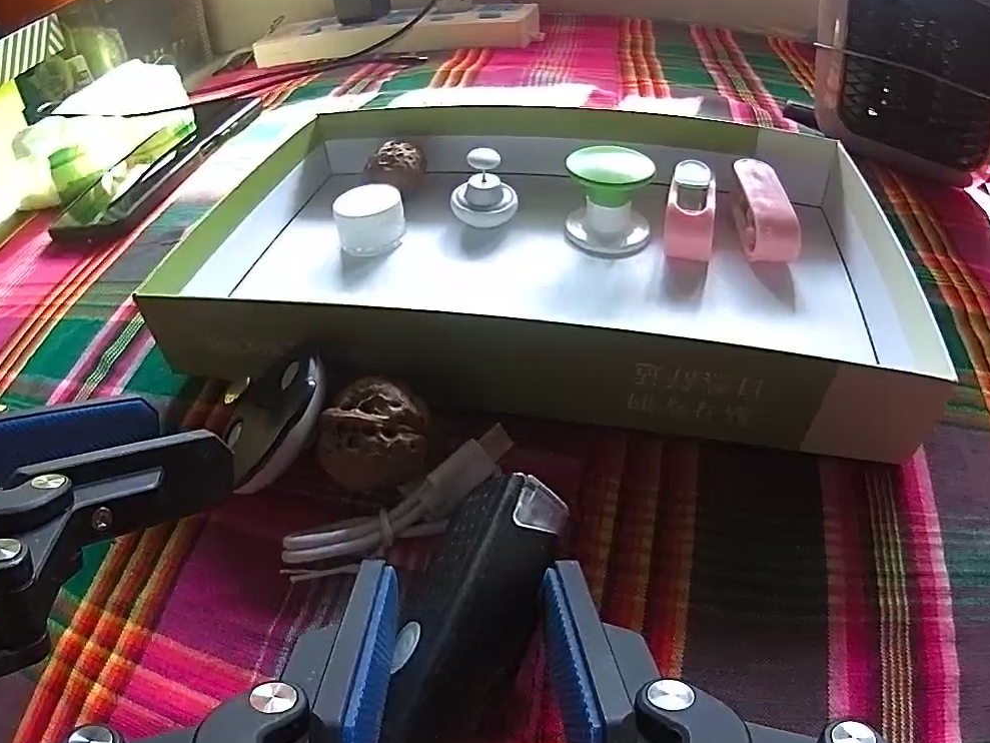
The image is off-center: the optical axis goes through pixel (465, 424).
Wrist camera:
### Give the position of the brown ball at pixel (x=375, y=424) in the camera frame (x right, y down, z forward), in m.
(-0.020, 0.000, 0.145)

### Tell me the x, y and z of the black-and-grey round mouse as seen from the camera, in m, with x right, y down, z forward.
(-0.049, -0.005, 0.157)

